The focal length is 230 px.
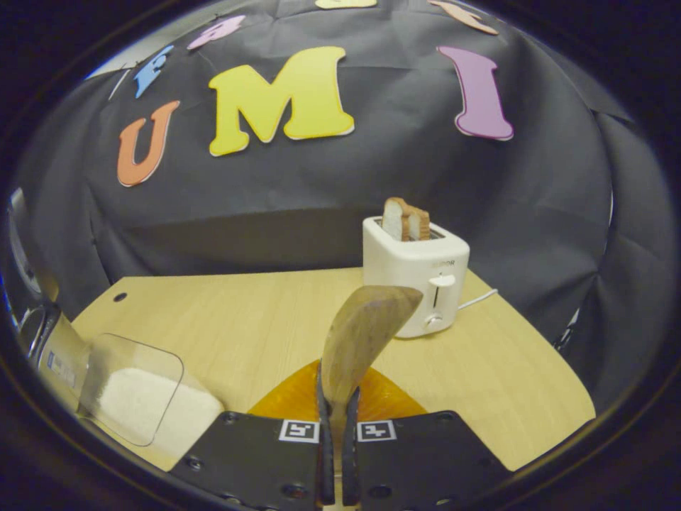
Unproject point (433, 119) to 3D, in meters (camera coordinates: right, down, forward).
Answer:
(0.193, -0.323, 0.380)

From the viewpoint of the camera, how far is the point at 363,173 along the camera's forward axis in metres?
0.459

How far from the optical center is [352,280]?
0.532m

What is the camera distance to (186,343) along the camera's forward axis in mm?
320

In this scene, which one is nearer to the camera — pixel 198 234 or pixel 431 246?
pixel 431 246

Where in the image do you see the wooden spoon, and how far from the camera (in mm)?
(364, 333), 87 mm

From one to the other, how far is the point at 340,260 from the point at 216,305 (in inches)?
12.61

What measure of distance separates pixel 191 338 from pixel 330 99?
0.607m

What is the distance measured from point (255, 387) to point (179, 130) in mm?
729

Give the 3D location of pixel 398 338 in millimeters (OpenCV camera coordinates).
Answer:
(91, 143, 334)

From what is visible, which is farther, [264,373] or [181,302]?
[181,302]

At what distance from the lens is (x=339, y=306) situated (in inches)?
16.97

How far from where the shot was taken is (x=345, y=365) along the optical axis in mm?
88

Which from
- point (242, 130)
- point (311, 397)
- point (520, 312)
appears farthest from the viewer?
point (520, 312)

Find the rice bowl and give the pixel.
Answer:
[129,386]

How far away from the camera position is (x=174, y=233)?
22.04 inches

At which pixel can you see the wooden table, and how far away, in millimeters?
(222, 320), 395 millimeters

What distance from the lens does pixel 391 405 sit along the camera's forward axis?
82 mm

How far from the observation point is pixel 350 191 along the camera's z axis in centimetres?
48.1

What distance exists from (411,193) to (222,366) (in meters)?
0.507

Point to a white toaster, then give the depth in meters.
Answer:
(418, 274), 0.288 meters
